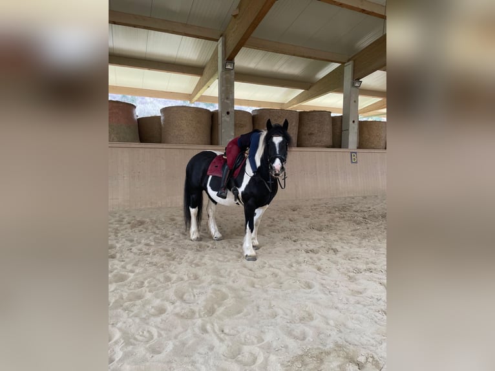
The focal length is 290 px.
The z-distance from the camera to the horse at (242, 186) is 175.2 in.
